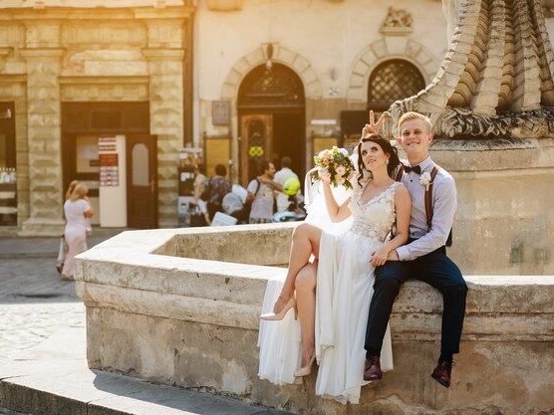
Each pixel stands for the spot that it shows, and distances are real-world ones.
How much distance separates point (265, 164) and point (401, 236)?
1150 centimetres

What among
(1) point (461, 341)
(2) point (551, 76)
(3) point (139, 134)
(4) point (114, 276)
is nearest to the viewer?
(1) point (461, 341)

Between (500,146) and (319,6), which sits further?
(319,6)

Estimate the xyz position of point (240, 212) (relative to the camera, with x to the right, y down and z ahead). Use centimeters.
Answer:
(-56, 8, 1686)

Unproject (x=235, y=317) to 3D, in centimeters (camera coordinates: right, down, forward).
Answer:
(-22, 60, 596)

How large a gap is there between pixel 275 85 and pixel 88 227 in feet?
27.8

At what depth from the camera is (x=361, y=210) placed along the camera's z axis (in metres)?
5.96

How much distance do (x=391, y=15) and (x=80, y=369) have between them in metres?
17.4

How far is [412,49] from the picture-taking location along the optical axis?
75.6 feet

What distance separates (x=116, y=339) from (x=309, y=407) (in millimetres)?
1483

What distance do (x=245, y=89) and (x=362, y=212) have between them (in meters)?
17.8

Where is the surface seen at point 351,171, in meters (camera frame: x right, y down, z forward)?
(0.42, -0.20, 6.20)

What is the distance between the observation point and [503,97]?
7810 mm

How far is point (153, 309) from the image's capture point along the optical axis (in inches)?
250

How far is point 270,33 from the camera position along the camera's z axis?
23.3m

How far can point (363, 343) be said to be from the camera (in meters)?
5.52

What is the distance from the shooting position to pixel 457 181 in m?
7.39

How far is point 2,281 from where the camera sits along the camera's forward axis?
50.5 ft

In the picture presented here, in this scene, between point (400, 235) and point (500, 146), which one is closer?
point (400, 235)

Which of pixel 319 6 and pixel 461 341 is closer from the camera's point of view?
pixel 461 341

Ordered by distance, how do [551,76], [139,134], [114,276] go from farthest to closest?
[139,134]
[551,76]
[114,276]

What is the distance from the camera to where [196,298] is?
6101 mm

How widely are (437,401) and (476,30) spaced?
304 cm
